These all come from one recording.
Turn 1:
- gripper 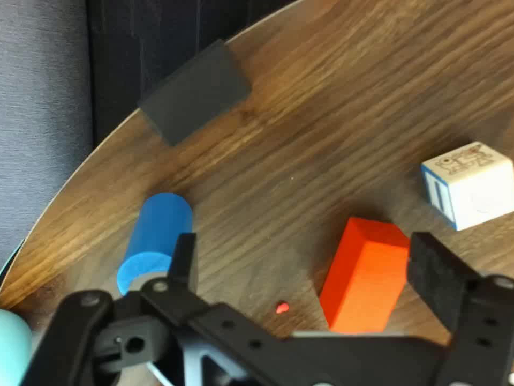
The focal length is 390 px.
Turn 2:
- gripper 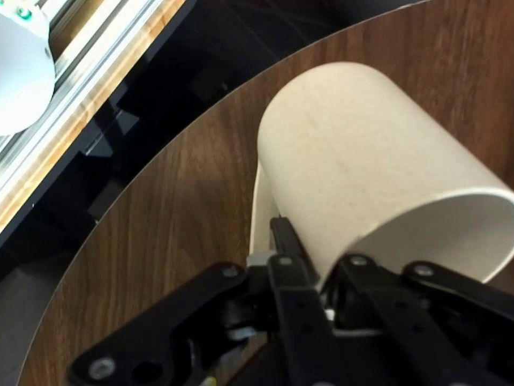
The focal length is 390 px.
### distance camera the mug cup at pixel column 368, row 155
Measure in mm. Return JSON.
{"answer_mm": 140}

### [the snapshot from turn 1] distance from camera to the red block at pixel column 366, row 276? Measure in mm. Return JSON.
{"answer_mm": 208}

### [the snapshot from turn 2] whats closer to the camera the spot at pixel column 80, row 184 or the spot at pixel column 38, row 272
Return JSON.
{"answer": "spot at pixel column 38, row 272"}

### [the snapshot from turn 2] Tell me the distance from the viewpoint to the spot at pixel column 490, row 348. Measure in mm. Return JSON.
{"answer_mm": 107}

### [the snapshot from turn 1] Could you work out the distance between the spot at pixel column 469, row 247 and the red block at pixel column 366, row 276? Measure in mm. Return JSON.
{"answer_mm": 79}

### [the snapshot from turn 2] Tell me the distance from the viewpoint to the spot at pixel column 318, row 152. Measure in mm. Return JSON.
{"answer_mm": 153}

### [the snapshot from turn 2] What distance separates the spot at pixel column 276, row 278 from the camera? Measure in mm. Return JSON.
{"answer_mm": 116}

